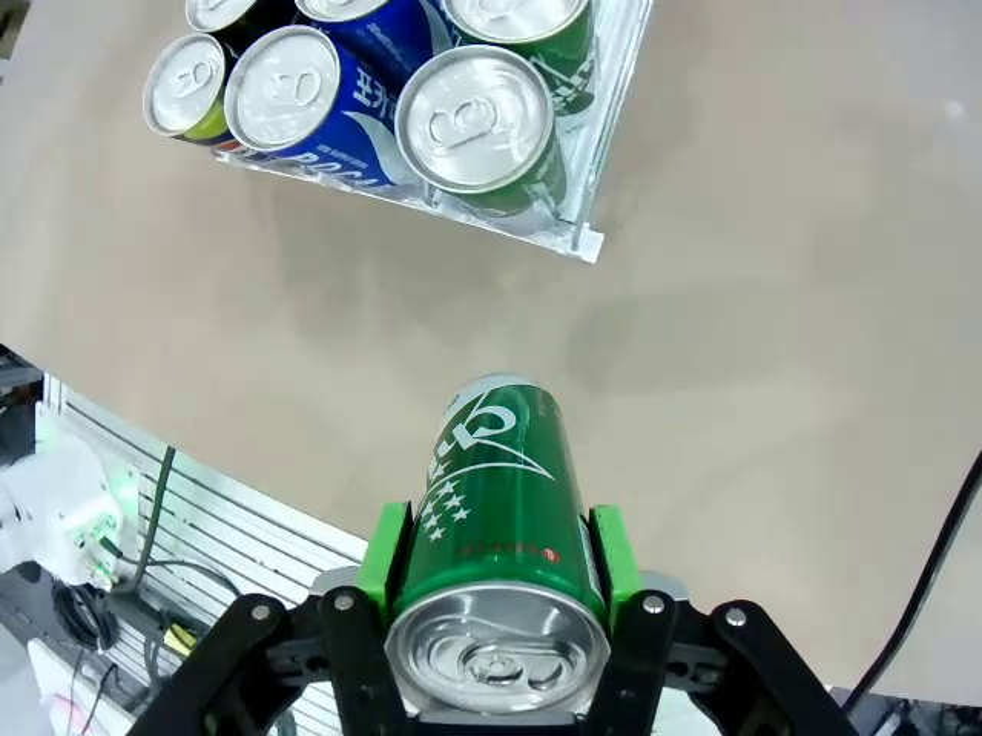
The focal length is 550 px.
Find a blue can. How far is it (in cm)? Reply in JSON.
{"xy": [304, 103], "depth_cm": 17.6}
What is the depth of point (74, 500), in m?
0.520
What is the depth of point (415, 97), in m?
0.170
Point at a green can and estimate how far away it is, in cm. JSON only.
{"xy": [499, 609], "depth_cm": 9.9}
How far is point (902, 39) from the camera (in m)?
0.235
